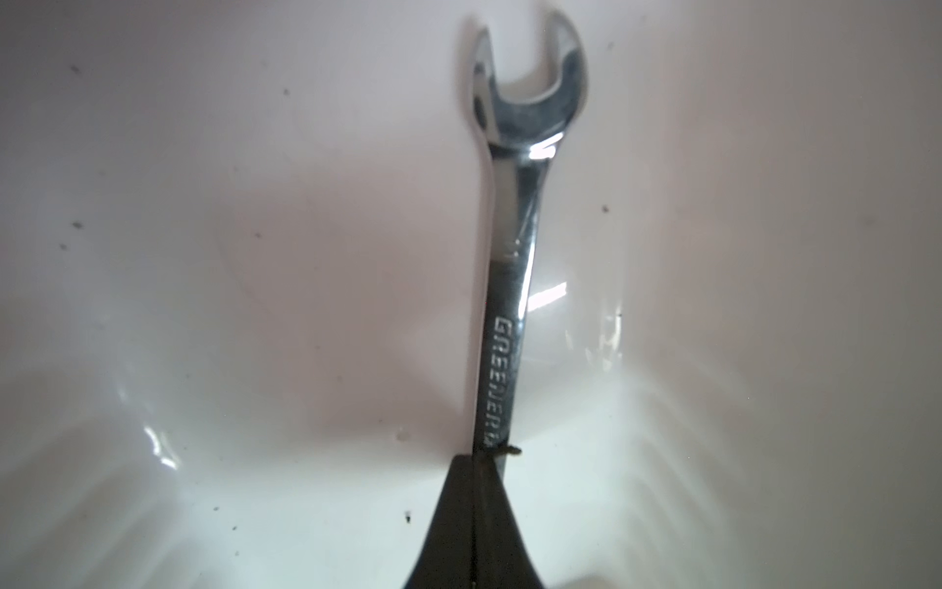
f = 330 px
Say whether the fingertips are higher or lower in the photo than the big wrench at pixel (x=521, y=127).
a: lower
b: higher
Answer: a
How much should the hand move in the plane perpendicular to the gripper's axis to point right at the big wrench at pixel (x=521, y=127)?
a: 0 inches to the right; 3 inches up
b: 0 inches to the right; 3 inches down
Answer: a
